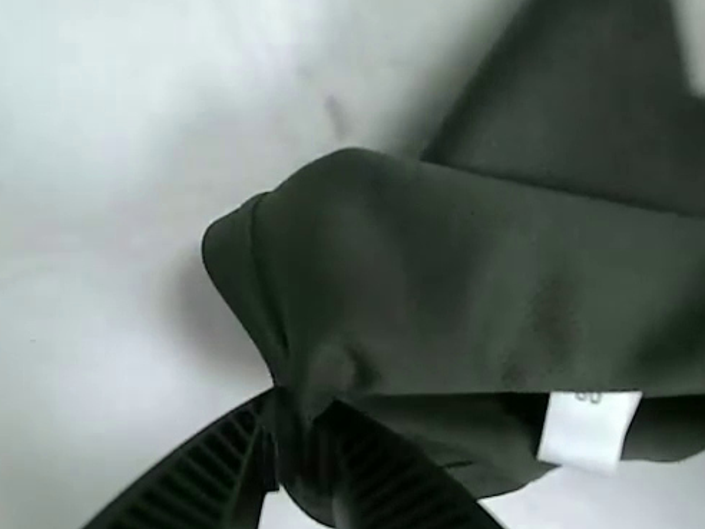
The breadth of the white tag located at (586, 429) is about two centimetres.
From the lens, the white tag located at (586, 429) is about sixteen centimetres away.
